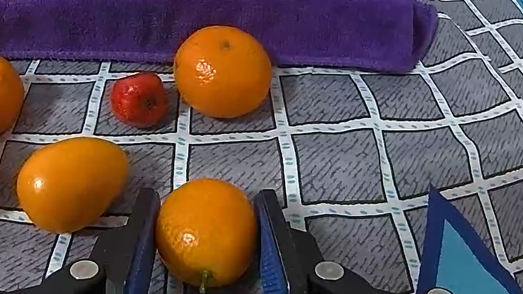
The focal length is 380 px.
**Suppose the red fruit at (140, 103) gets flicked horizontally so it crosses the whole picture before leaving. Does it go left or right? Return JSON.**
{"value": "right"}

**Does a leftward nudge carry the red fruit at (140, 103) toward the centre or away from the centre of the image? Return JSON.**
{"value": "away from the centre"}

